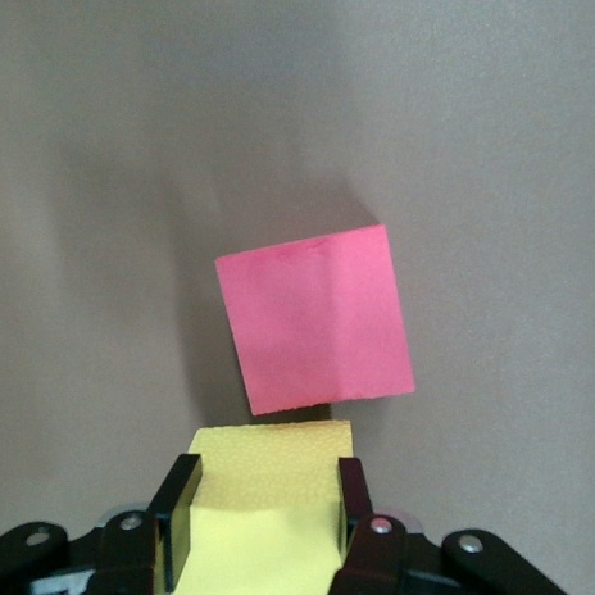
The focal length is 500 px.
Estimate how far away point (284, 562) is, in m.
0.14
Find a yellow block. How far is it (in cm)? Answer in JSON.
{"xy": [263, 555], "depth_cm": 13.6}
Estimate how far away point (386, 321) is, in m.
0.17
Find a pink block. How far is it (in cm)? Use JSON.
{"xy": [314, 312], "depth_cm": 17.5}
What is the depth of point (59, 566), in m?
0.11
